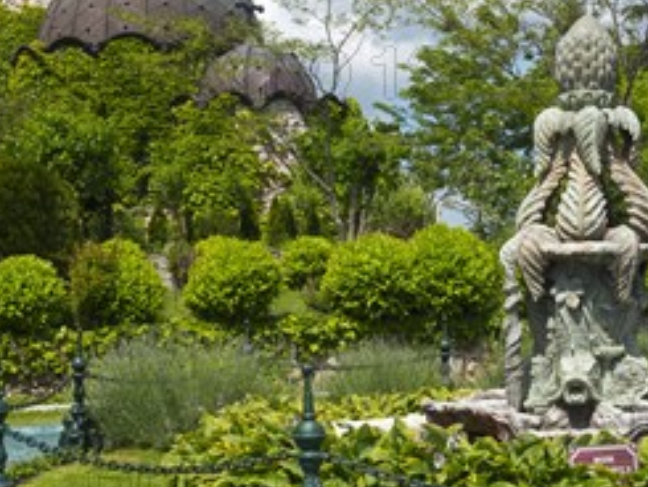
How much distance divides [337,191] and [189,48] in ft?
22.7

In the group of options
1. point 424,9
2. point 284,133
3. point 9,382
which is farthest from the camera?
point 284,133

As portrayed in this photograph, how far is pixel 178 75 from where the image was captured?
3524 centimetres

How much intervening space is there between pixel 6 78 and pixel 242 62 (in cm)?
983

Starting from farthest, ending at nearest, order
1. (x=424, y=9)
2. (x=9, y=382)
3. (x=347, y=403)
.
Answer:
(x=424, y=9)
(x=9, y=382)
(x=347, y=403)

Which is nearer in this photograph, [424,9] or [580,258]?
[580,258]

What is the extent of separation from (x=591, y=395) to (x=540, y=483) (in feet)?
5.22

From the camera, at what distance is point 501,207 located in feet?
90.3

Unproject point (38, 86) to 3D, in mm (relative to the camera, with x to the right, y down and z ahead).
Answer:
(-9121, -5038, 38113)

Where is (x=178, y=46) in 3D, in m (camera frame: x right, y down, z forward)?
(-4.55, -6.17, 37.15)

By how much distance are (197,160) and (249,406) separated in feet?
73.1

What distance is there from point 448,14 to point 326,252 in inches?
278

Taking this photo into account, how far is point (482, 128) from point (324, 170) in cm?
491

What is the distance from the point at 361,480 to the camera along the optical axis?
27.2 feet

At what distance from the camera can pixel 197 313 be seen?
63.5 feet

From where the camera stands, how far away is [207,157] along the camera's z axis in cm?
3320

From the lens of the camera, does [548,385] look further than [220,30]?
No

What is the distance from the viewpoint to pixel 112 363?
1339 cm

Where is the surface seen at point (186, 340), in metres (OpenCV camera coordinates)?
(-2.03, 1.42, 17.95)

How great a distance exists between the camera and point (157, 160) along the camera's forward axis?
34796mm

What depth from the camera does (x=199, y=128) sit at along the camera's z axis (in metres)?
33.7

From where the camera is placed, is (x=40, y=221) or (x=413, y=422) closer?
(x=413, y=422)

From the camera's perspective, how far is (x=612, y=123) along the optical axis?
10240mm
